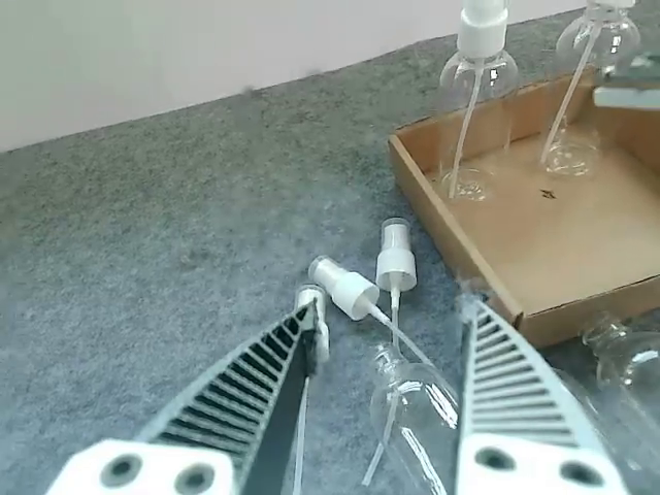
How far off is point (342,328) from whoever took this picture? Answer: It's 26.3 centimeters away.
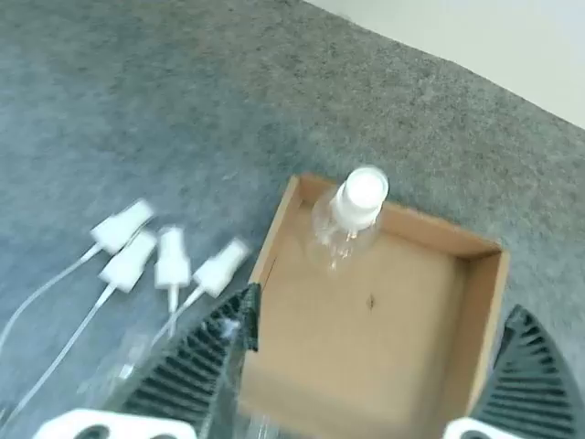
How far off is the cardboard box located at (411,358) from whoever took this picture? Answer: It's 28.9 centimeters away.
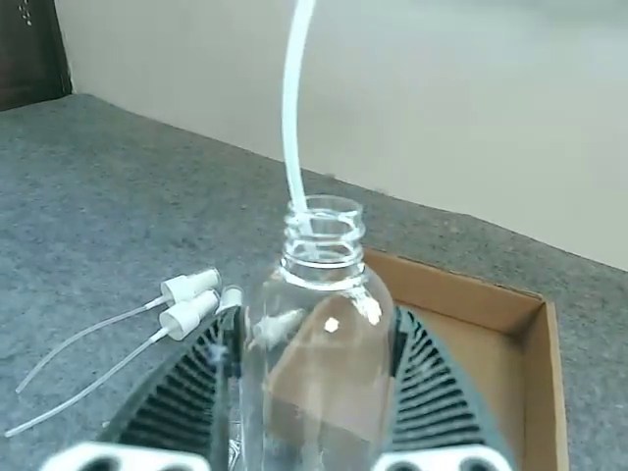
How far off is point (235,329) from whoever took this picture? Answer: It's 11.2 centimeters away.
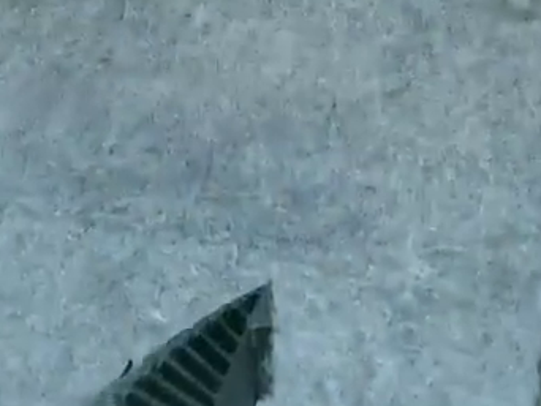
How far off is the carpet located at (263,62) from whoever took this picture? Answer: It's 25.5 centimeters away.
